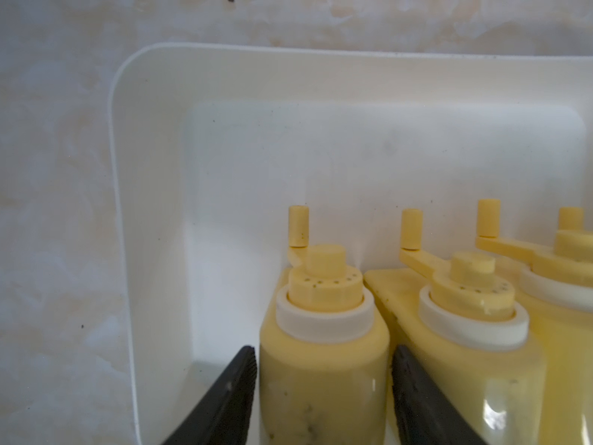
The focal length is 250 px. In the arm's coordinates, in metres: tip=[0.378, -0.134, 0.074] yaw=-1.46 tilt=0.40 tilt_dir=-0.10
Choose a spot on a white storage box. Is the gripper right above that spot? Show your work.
White storage box: at (245, 131)
Spot straight below the gripper: (326, 360)
Offset right in the image ≈ -0.041 m
Offset up in the image ≈ 0.093 m
Image right, in the arm's axes = (cos(yaw), sin(yaw)) = (cos(-1.46), sin(-1.46)) = (0.111, -0.994)
Image up, in the arm's axes = (-sin(yaw), cos(yaw)) = (0.994, 0.111)
Move = offset right × image right + offset up × image up = -0.041 × (0.111, -0.994) + 0.093 × (0.994, 0.111) = (0.088, 0.051) m
Target = tip + move = (0.378, -0.134) + (0.088, 0.051) = (0.466, -0.083) m
Length of the move = √(0.088² + 0.051²) = 0.102 m
Lined up (within 0.02 m)? 0.102 ≥ 0.02, so no
